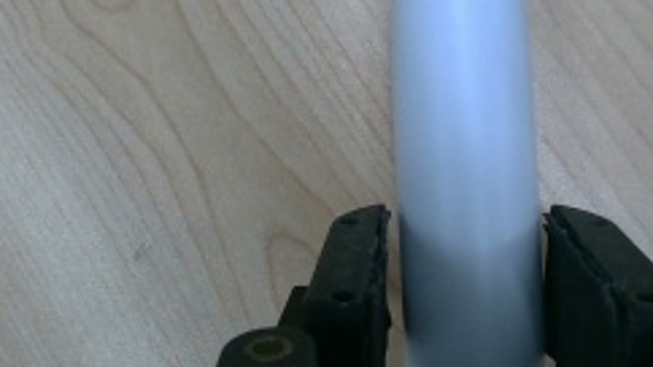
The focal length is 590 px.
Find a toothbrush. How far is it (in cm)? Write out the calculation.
Position in the image: (460, 49)
Edges: (401, 219), (538, 212)
Size in pixels = sqrt((538 - 401)^2 + (219 - 212)^2) = 137 px
Real size ≈ 2.1 cm
Depth = focal length * real size / size in pixels = 590 * 2.1 / 137 = 9.0 cm
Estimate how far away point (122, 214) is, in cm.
11.8
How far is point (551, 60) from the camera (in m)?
0.115
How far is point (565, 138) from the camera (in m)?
0.116
